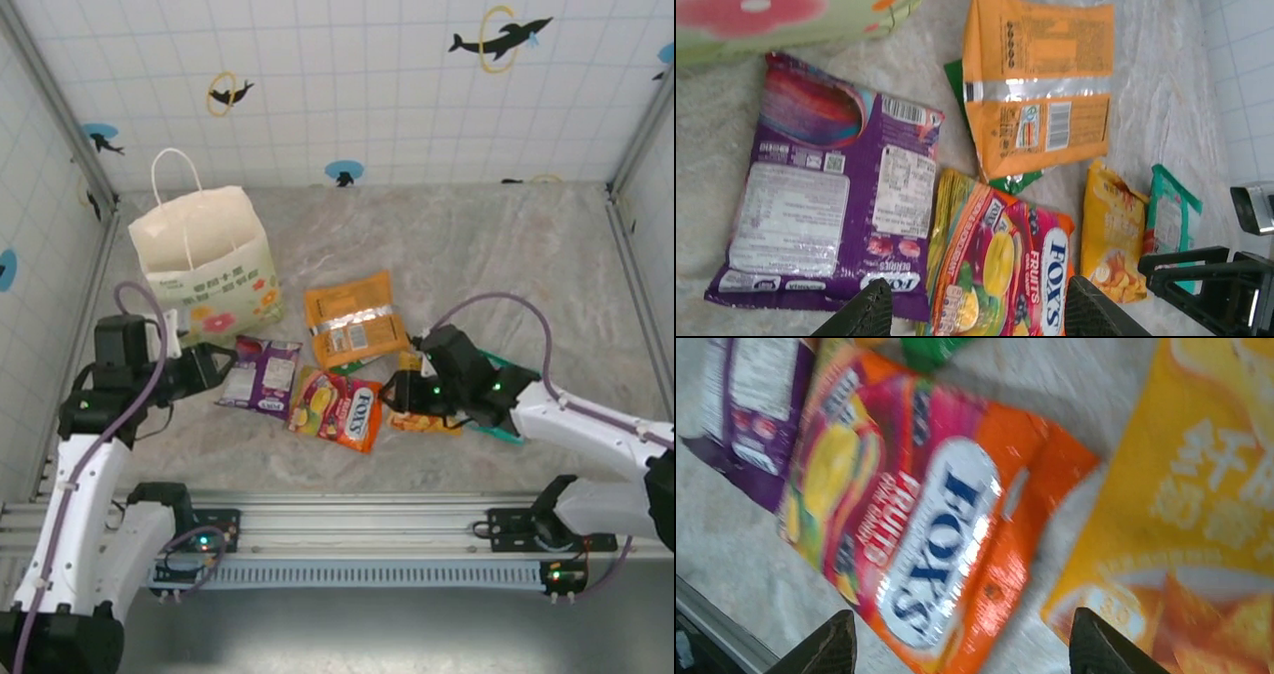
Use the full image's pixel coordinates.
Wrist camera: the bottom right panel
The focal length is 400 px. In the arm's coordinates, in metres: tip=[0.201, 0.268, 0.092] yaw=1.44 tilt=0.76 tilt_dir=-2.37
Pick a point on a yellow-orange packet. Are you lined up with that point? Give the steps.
Yellow-orange packet: pixel (1198, 495)
Where the gripper would land, going straight down: (1066, 579)
Offset right in the image ≈ 0.042 m
Offset up in the image ≈ 0.031 m
Image right, in the arm's axes = (cos(yaw), sin(yaw)) = (cos(1.44), sin(1.44)) = (0.130, 0.991)
Image up, in the arm's axes = (-sin(yaw), cos(yaw)) = (-0.991, 0.130)
Move = offset right × image right + offset up × image up = 0.042 × (0.130, 0.991) + 0.031 × (-0.991, 0.130) = (-0.025, 0.046) m
New position = tip + move = (0.201, 0.268) + (-0.025, 0.046) = (0.176, 0.314) m
Distance to move = √((-0.025)² + 0.046²) = 0.052 m
Lined up (within 0.02 m)? 0.052 ≥ 0.02, so no
